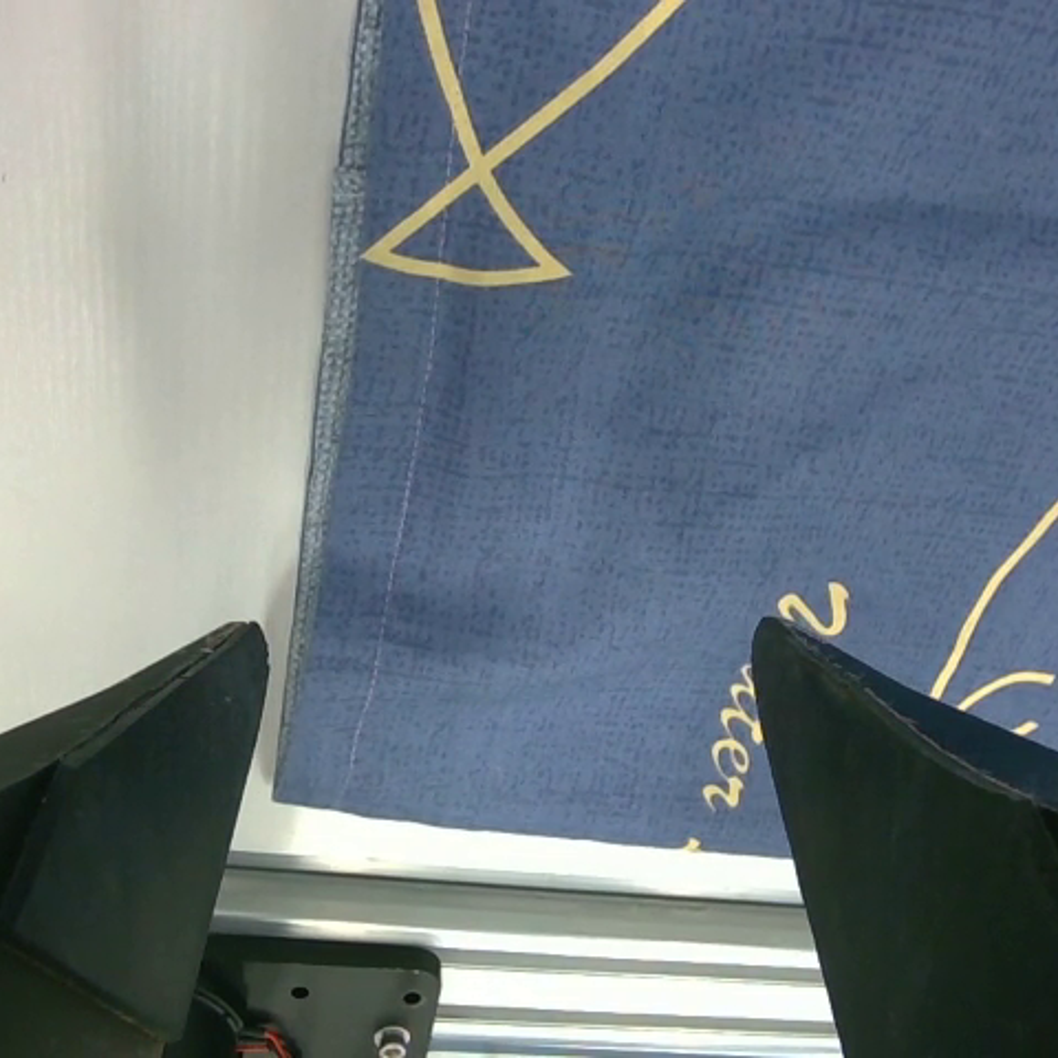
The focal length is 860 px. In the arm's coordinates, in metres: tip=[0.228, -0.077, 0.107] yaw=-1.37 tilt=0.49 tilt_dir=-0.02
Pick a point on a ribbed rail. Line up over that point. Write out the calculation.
Ribbed rail: at (666, 970)
Where the gripper would land: (472, 479)
Offset right in the picture ~ 0.070 m
Offset up in the picture ~ -0.210 m
Picture right, in the arm's axes = (cos(yaw), sin(yaw)) = (cos(-1.37), sin(-1.37)) = (0.199, -0.980)
Picture up, in the arm's axes = (-sin(yaw), cos(yaw)) = (0.980, 0.199)
Move = offset right * picture right + offset up * picture up = 0.070 * (0.199, -0.980) + (-0.210) * (0.980, 0.199) = (-0.192, -0.110) m
Goal = tip + move = (0.228, -0.077) + (-0.192, -0.110) = (0.036, -0.187) m
Distance to move = sqrt((-0.192)**2 + (-0.110)**2) = 0.221 m
Lined up already (within 0.02 m)? 0.221 >= 0.02, so no
